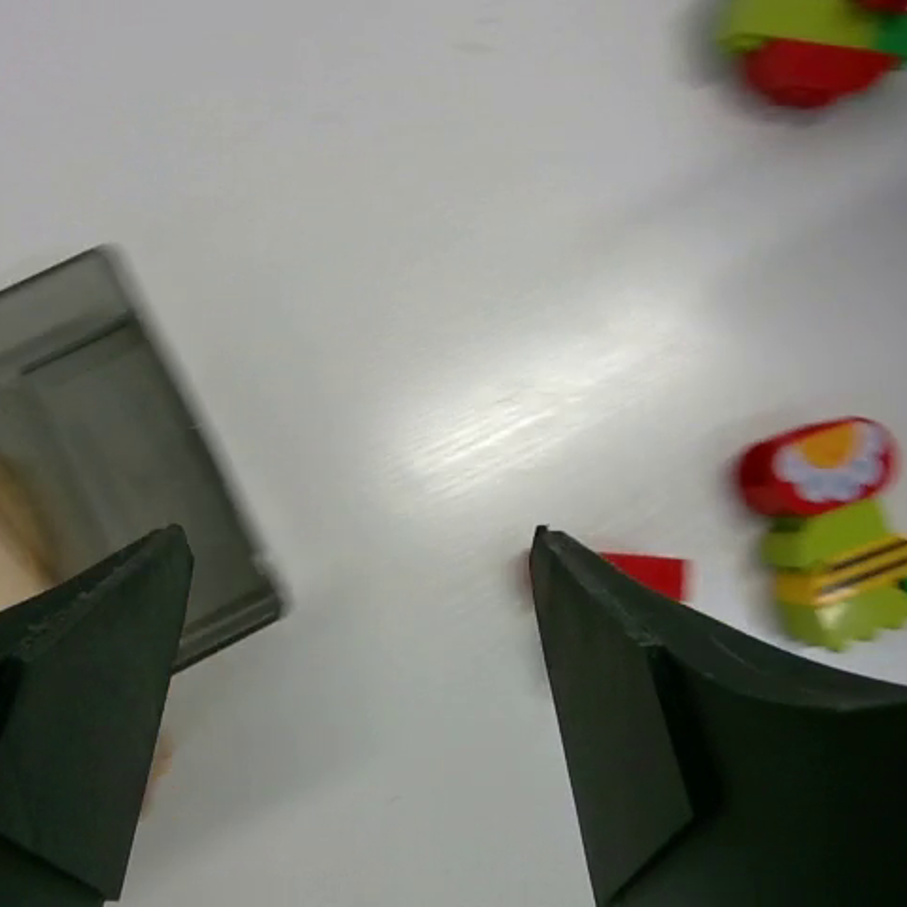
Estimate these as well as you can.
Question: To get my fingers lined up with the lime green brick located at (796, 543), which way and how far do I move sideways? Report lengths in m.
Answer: Right by 0.194 m

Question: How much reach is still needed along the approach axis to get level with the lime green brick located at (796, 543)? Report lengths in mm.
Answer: About 103 mm

